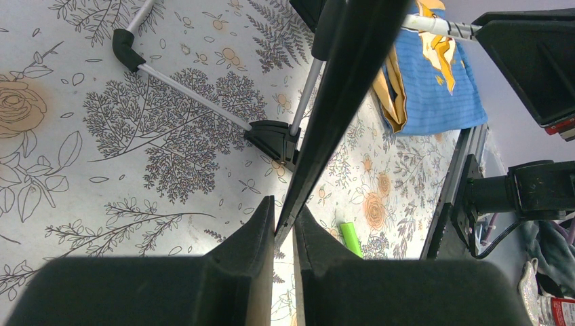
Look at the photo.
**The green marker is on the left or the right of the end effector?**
right

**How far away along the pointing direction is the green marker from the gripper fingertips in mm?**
~51 millimeters

